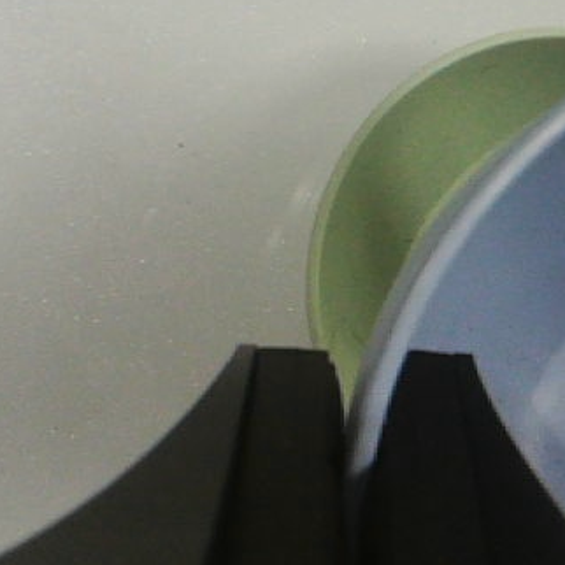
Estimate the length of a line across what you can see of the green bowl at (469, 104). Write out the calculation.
True size ~ 9.2 cm
Opposite edges: (309, 316), (544, 32)
Size in pixels = sqrt((544 - 309)**2 + (316 - 32)**2) = 369 px
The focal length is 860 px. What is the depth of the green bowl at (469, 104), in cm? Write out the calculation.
Depth = focal length * true size / size in pixels = 860 * 9.2 / 369 = 21.4 cm
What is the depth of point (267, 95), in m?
0.27
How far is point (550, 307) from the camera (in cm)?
15.7
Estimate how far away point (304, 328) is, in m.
0.27
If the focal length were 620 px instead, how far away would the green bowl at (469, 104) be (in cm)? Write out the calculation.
Depth = focal length * true size / size in pixels = 620 * 9.2 / 369 = 15.5 cm
